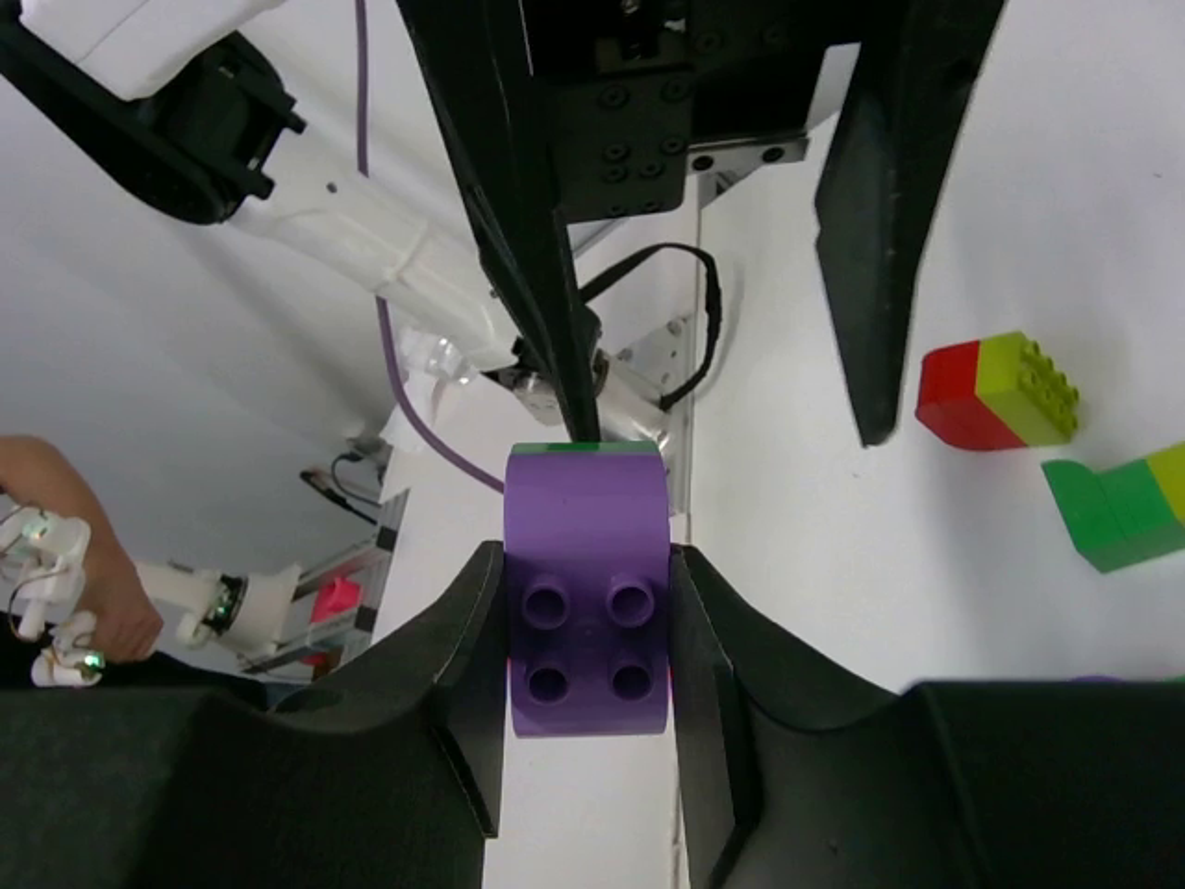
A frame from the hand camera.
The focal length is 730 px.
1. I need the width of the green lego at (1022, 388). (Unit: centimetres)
Roughly 3.4 cm.
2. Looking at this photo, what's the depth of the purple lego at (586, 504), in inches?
I'd say 5.5 in.
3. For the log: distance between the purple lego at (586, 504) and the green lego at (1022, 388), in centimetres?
About 28.0 cm, straight-line.
